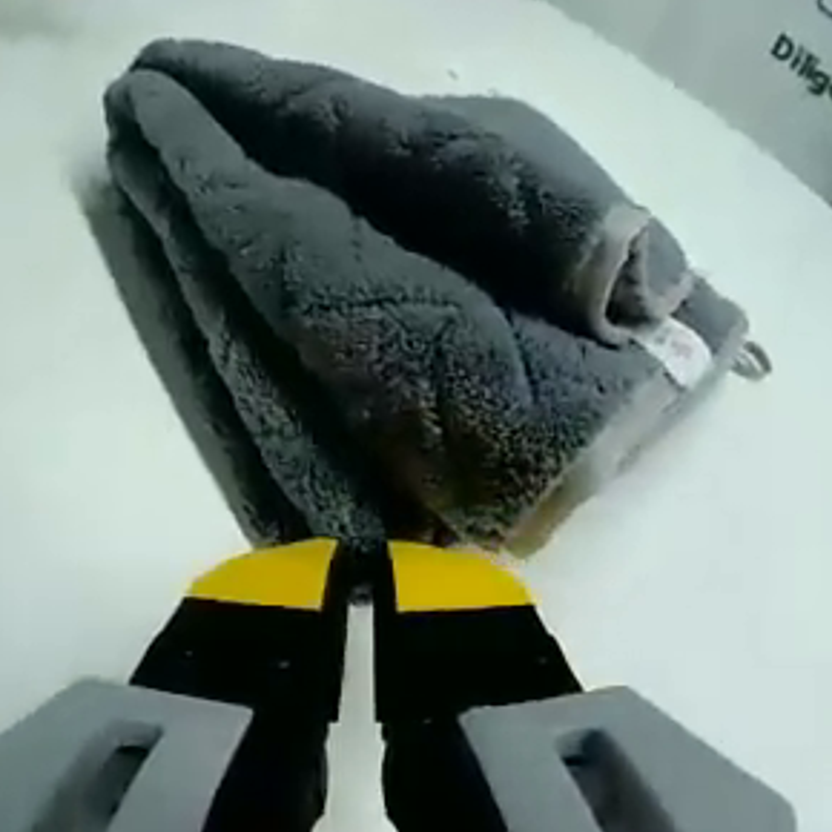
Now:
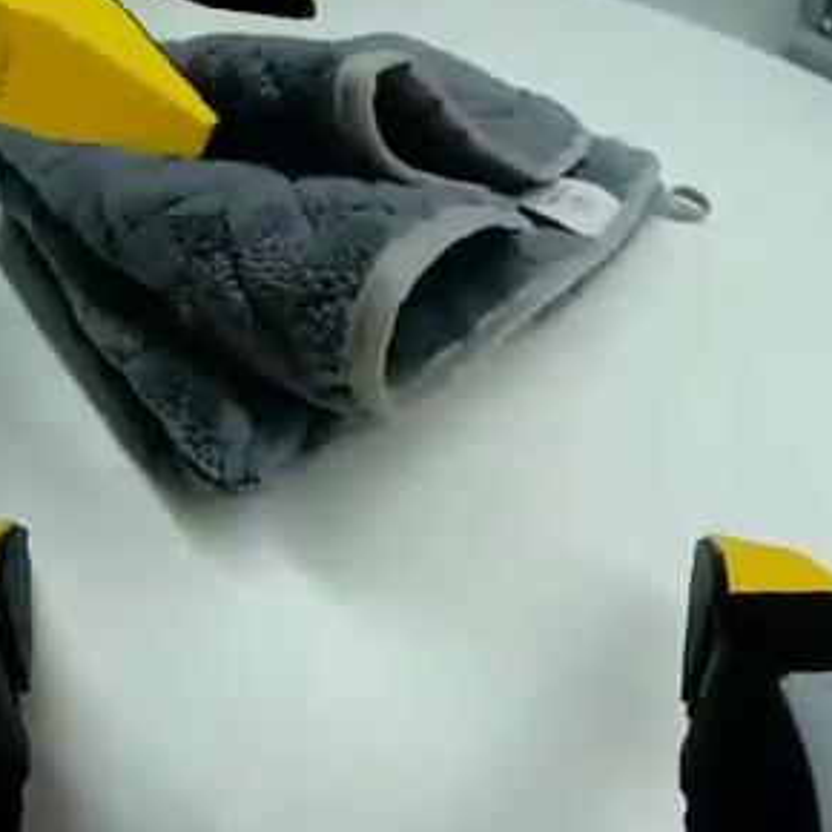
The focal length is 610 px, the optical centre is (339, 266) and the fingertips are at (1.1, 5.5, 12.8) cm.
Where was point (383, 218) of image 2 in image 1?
[597, 399]
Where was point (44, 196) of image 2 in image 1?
[195, 210]
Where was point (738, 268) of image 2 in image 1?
[782, 436]
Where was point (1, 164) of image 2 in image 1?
[135, 137]
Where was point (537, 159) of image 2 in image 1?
[658, 299]
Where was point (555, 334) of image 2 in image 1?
[624, 470]
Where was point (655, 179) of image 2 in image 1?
[741, 337]
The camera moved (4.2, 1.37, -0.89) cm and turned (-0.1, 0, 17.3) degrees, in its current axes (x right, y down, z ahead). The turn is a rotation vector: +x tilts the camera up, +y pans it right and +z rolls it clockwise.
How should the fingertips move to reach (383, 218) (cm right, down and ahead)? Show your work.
Match in image 1: (597, 399)
Lens distortion: too large to triangulate
Depth ≈ 10.6 cm
Right of the camera = (x − centre x) × depth ÷ focal length = (383 − 339) × 10.6 ÷ 610 = 0.8 cm
Down from the camera = (y − centre y) × depth ÷ focal length = (218 − 266) × 10.6 ÷ 610 = -0.8 cm
From the fingertips = (right, down, depth) − fingertips = (0.8, -0.8, 10.6) − (1.1, 5.5, 12.8) = (-0.3, -6.3, -2.2) cm
Between the fingers? no
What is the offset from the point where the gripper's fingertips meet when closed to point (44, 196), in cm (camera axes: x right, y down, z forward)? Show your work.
Match in image 1: (195, 210)
Lens distortion: too large to triangulate
Depth ≈ 15.1 cm
Right of the camera ≈ -8.0 cm
Down from the camera ≈ -1.9 cm
From the fingertips = (right, down, depth) − fingertips = (-8.0, -1.9, 15.1) − (1.1, 5.5, 12.8) = (-9.1, -7.4, 2.3) cm
Between the fingers? no
